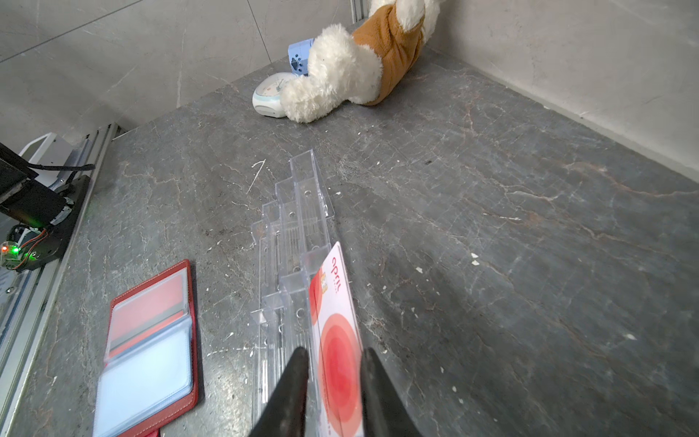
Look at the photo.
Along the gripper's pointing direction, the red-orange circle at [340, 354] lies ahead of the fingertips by 24 mm.
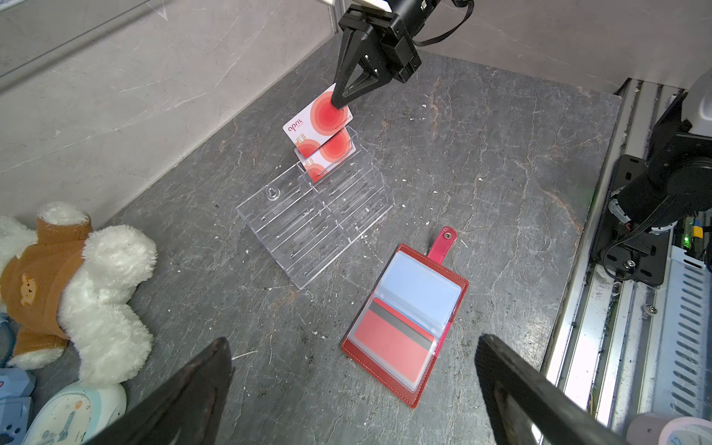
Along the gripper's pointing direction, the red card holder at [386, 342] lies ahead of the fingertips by 145 mm.
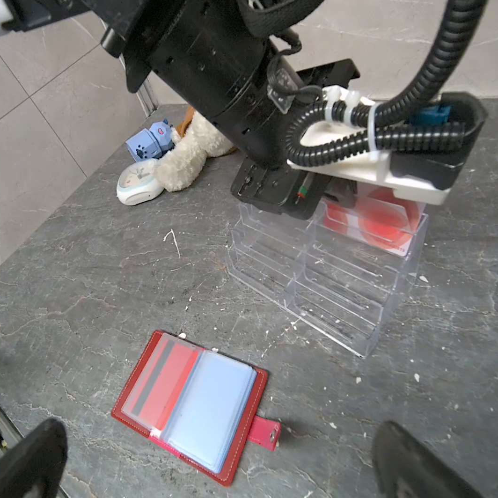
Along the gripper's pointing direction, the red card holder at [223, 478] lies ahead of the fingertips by 110 mm.
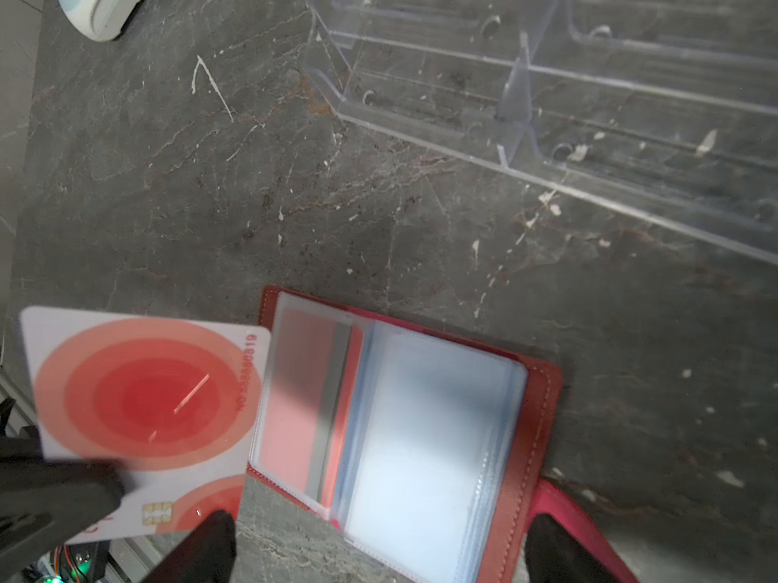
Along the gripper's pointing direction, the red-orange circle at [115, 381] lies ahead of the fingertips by 16 mm.
